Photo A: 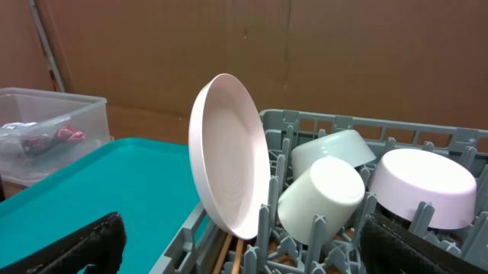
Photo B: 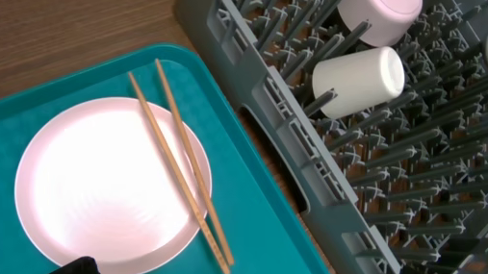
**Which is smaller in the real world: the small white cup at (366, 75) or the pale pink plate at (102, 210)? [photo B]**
the small white cup

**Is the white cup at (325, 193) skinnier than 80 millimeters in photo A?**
yes

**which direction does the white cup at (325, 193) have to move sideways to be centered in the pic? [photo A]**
left

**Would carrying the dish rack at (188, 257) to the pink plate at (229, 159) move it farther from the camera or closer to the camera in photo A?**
farther

